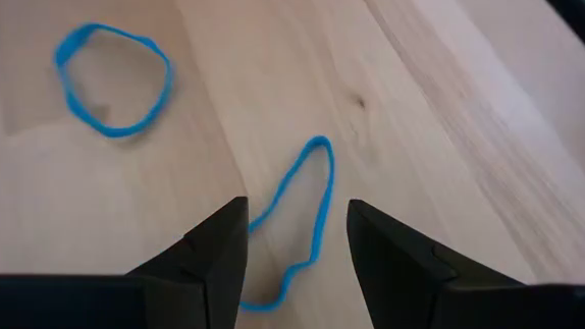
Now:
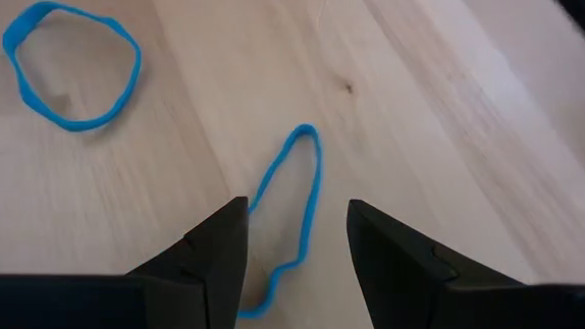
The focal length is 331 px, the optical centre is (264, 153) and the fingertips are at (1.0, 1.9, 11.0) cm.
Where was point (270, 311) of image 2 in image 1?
[283, 308]
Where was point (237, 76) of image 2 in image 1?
[258, 91]
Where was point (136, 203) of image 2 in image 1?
[163, 204]
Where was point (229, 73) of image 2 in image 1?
[250, 88]
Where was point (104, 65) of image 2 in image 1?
[140, 79]
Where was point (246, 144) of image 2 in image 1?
[265, 152]
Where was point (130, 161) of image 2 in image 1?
[160, 165]
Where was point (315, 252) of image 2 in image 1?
[325, 252]
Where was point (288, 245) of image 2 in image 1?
[301, 246]
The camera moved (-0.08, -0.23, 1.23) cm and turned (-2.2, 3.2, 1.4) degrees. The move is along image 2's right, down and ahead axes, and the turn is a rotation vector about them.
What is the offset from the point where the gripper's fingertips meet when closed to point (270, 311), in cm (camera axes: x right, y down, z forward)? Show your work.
In image 1: (283, 308)
Lens distortion: small
Corrected for the turn = (283, 308) rotated by (2.2, -3.2, -1.4) degrees = (268, 292)
Shift in y = 292 - 311 = -19 px
Pixels from centre = 292 - 153 = 139 px
Depth = (focal length * move down - pixels from centre * move ahead) / shift = (331 * (-0.23) - 139 * 1.23) / (-19) = (-76.13 - 170.97) / (-19) = -247.1 / (-19) = 13.0 cm
Right of the camera = (x - centre x) * depth / focal length = (270 - 264) * 13.0 / 331 = 0.2 cm
Down from the camera = (y - centre y) * depth / focal length = (311 - 153) * 13.0 / 331 = 6.2 cm
From the fingertips = (right, down, depth) - fingertips = (0.2, 6.2, 13.0) - (1.0, 1.9, 11.0) = (-0.8, 4.3, 2.0) cm
Between the fingers? no
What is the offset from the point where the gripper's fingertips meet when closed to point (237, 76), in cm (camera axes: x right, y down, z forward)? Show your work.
In image 1: (258, 91)
Lens distortion: small
Corrected for the turn = (258, 91) rotated by (2.2, -3.2, -1.4) degrees = (238, 78)
Shift in y = 78 - 76 = 2 px, too small to triangulate
Estimated depth ≈ 15.1 cm
Right of the camera = (x - centre x) * depth / focal length = (237 - 264) * 15.1 / 331 = -1.2 cm
Down from the camera = (y - centre y) * depth / focal length = (76 - 153) * 15.1 / 331 = -3.5 cm
From the fingertips = (right, down, depth) - fingertips = (-1.2, -3.5, 15.1) - (1.0, 1.9, 11.0) = (-2.2, -5.4, 4.1) cm
Between the fingers? no
